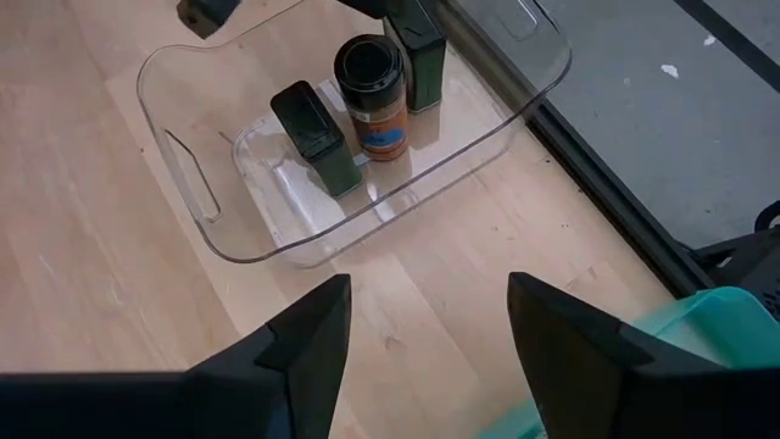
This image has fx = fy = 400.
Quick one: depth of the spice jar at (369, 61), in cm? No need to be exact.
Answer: 25 centimetres from the camera.
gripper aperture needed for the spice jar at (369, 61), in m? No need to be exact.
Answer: Probably around 0.04 metres.
